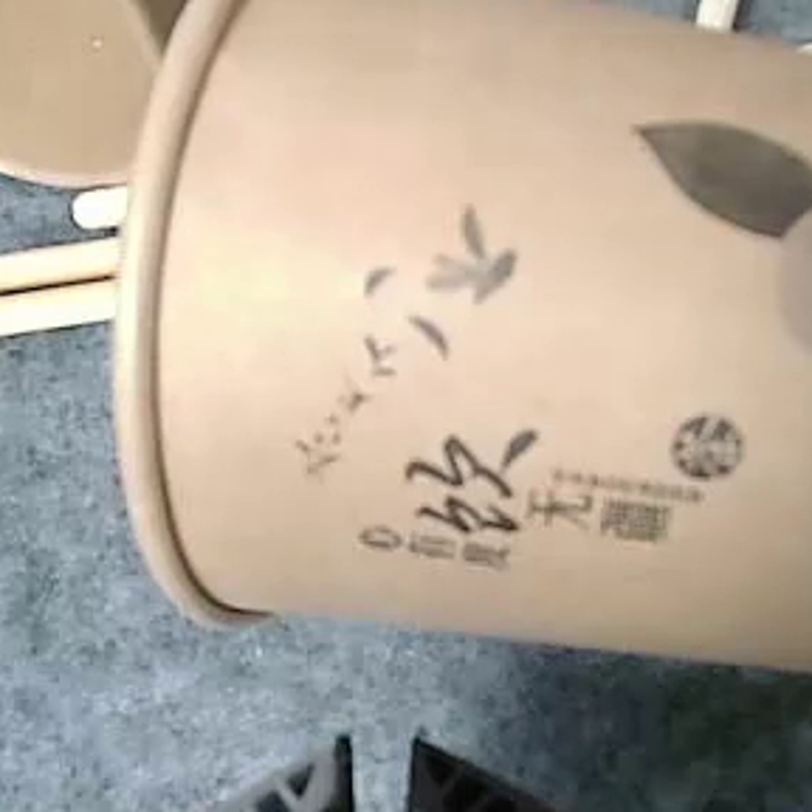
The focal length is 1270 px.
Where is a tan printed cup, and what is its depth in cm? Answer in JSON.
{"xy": [692, 353], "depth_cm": 9.1}
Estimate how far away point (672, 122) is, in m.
0.093
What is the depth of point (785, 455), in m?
0.092
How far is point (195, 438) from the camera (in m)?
0.099
